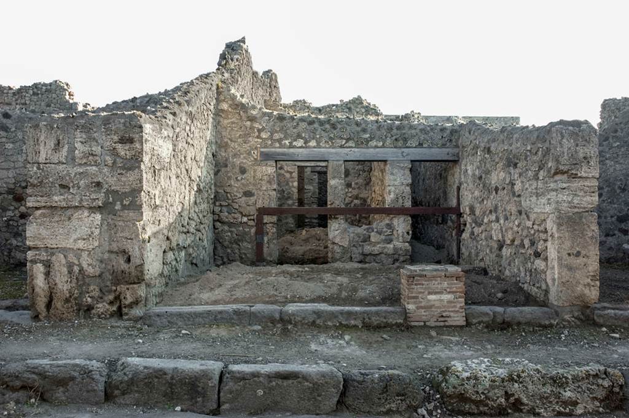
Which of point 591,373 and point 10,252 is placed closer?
point 591,373

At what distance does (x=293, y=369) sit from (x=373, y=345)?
1204mm

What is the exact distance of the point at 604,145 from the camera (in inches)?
421

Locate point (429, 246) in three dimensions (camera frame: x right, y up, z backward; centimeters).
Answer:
(250, -83, -1101)

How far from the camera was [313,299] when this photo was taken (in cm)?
645

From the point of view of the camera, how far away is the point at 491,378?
4.43m

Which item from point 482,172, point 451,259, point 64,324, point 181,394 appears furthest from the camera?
point 451,259

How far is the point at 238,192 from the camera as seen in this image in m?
9.42

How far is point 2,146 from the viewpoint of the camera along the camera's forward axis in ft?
32.9

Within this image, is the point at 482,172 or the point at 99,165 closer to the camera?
the point at 99,165

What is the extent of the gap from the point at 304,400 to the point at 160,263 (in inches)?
118

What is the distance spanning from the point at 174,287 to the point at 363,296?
2.52 m

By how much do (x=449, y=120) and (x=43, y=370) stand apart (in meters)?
18.6

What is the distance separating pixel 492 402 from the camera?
439cm

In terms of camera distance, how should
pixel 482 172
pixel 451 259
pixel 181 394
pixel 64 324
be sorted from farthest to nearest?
pixel 451 259 → pixel 482 172 → pixel 64 324 → pixel 181 394

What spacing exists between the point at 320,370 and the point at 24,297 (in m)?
4.69

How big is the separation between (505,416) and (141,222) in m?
4.30

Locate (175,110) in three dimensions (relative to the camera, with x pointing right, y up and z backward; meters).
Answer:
(-1.95, 1.37, -7.06)

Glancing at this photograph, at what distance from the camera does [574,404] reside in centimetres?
443

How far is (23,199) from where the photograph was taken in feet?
32.6

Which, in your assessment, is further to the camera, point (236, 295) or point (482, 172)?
point (482, 172)

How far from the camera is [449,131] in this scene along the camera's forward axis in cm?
957

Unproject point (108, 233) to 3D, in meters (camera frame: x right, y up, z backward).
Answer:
(-2.39, -0.28, -5.85)
